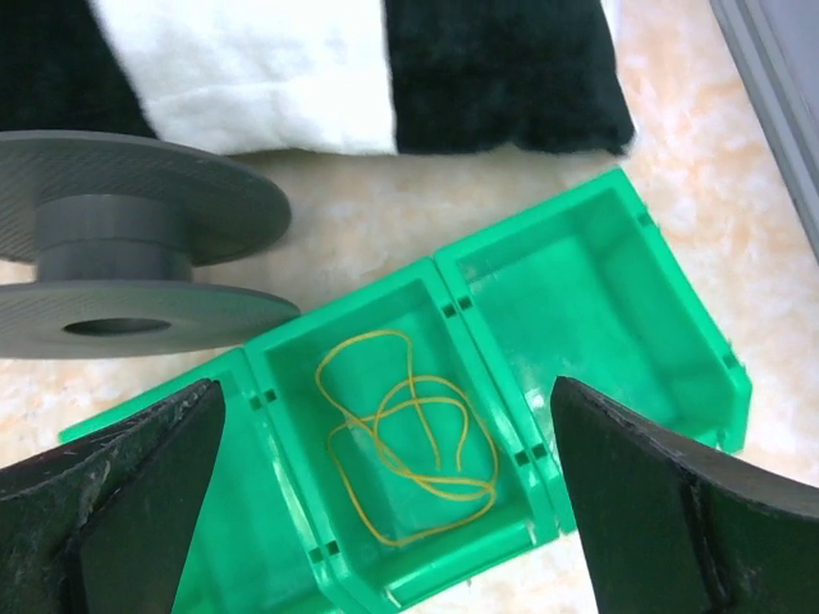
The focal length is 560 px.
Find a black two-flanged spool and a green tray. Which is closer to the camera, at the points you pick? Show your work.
Black two-flanged spool: at (119, 210), depth ≈ 28.3 cm
Green tray: at (553, 297), depth ≈ 38.5 cm
Compare the depths: 28.3 < 38.5
Answer: black two-flanged spool
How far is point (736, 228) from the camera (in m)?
0.384
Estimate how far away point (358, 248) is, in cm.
40.7
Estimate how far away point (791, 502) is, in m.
0.070
